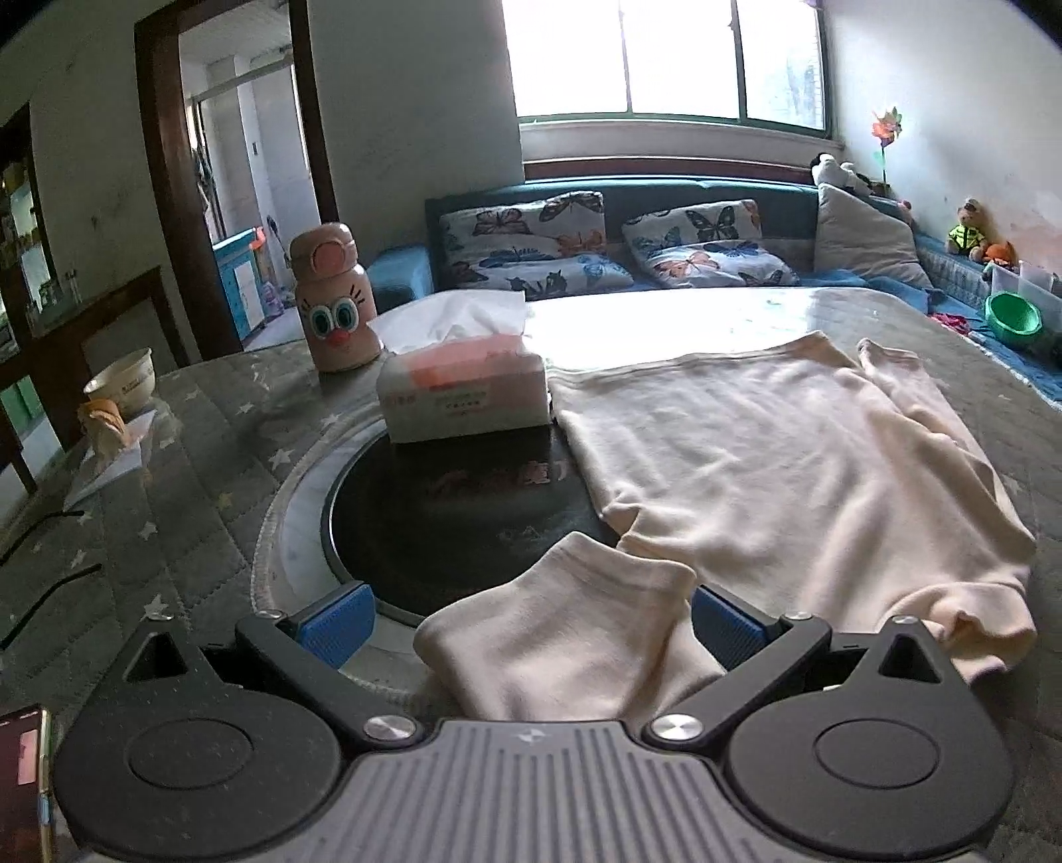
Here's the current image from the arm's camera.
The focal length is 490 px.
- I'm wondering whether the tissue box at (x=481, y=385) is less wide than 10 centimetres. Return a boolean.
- true
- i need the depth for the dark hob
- ~29.2 centimetres
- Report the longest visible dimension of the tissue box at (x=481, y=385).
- ~11.7 centimetres
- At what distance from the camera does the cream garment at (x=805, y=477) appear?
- ~27.3 centimetres
